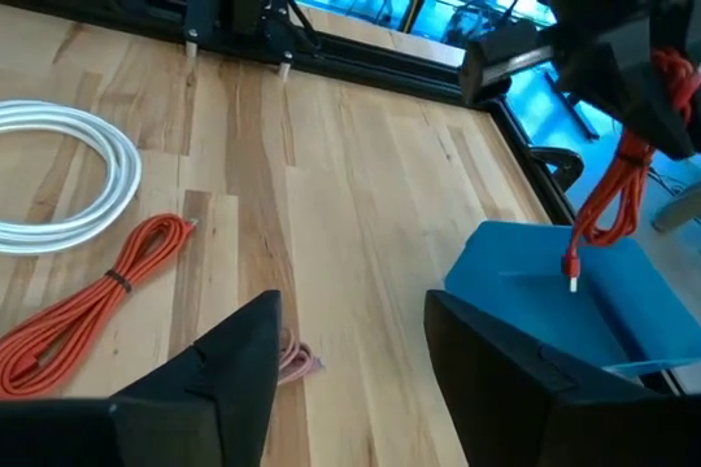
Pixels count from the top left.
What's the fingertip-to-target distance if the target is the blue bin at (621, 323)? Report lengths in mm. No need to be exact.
401 mm
